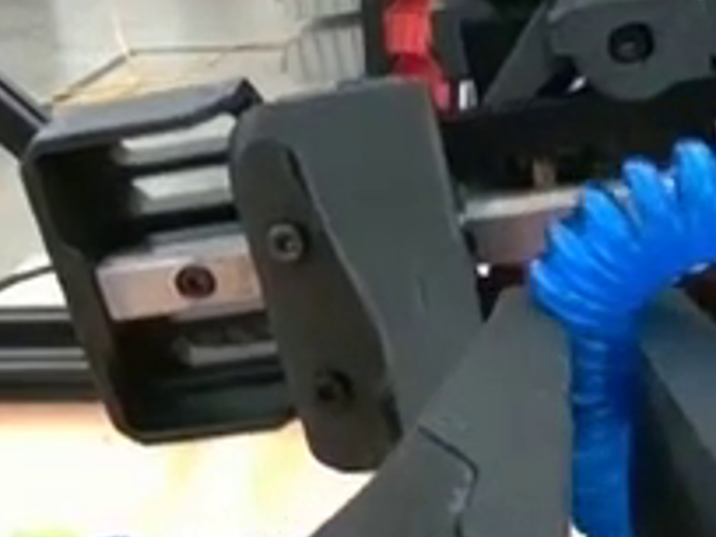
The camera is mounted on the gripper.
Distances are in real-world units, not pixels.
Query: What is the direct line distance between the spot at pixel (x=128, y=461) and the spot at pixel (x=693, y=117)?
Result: Estimated: 42.4 centimeters.
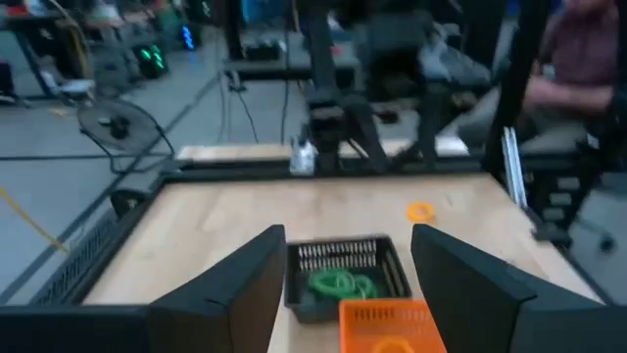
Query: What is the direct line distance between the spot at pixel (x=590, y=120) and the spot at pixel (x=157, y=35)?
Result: Estimated: 512.0 centimeters.
